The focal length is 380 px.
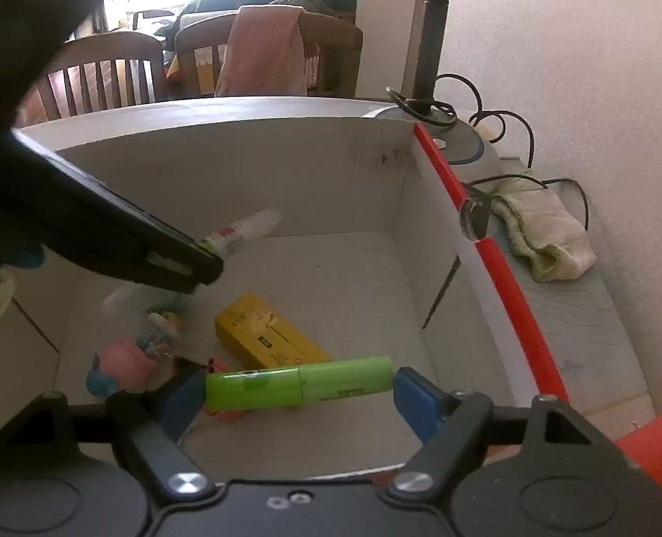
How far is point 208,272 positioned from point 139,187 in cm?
14.0

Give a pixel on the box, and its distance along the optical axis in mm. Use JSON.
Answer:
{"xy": [227, 179], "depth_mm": 256}

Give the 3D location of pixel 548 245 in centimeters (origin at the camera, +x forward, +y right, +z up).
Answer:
(30.2, 19.3, 2.2)

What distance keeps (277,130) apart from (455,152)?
207 millimetres

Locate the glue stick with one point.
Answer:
[243,231]

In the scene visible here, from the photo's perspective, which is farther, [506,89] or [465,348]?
[506,89]

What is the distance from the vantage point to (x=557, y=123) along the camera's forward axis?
1.410 ft

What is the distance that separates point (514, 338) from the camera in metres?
0.149

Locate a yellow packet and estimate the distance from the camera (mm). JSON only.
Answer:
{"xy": [265, 336], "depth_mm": 212}

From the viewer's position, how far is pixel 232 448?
19.7 cm

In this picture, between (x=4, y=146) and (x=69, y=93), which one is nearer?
(x=4, y=146)

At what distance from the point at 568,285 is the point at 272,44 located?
787mm

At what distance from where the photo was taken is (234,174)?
0.254m

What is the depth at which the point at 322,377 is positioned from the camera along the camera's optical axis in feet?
0.454

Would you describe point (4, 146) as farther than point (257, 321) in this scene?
No

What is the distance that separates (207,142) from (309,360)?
0.152 meters

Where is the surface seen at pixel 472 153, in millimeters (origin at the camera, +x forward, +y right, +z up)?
(367, 147, 119)

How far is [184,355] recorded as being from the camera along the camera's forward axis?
22.4cm

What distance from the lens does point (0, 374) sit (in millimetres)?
146

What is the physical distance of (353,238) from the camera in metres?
0.309
